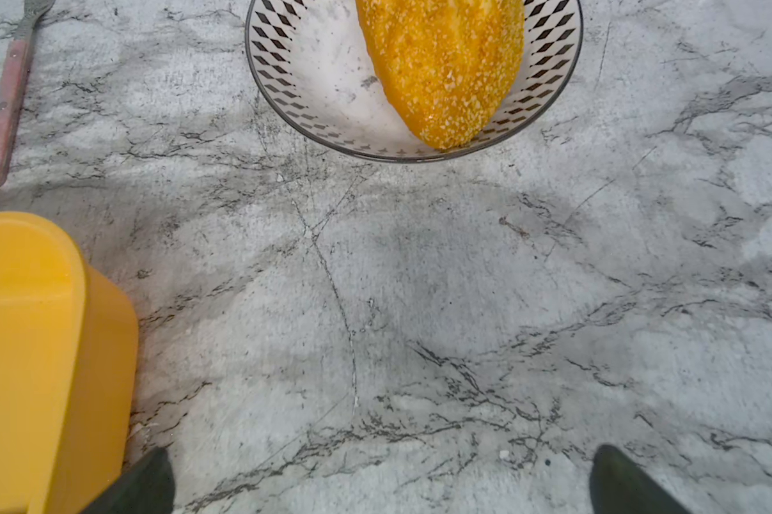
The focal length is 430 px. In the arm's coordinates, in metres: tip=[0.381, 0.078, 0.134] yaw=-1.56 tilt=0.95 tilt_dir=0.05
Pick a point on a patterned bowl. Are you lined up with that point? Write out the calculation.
Patterned bowl: at (311, 64)
Going straight down, the gripper lands at: (400, 476)
Offset right in the image ~ -0.058 m
Offset up in the image ~ 0.235 m
Image right, in the arm's axes = (cos(yaw), sin(yaw)) = (cos(-1.56), sin(-1.56)) = (0.011, -1.000)
Image up, in the arm's axes = (-sin(yaw), cos(yaw)) = (1.000, 0.011)
Move = offset right * image right + offset up * image up = -0.058 * (0.011, -1.000) + 0.235 * (1.000, 0.011) = (0.234, 0.061) m
New position = tip + move = (0.381, 0.078) + (0.234, 0.061) = (0.615, 0.139) m
Distance to move = sqrt(0.234**2 + 0.061**2) = 0.242 m
Lined up (within 0.02 m)? 0.242 >= 0.02, so no
